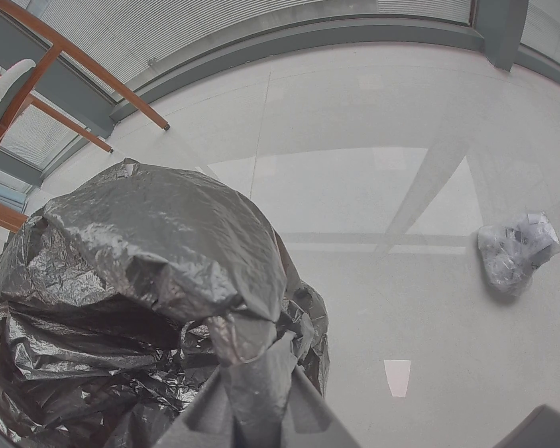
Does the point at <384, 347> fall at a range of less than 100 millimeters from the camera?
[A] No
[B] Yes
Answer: A
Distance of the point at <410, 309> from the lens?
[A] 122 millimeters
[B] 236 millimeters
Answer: B
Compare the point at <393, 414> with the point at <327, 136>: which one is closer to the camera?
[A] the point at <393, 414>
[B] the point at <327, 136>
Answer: A
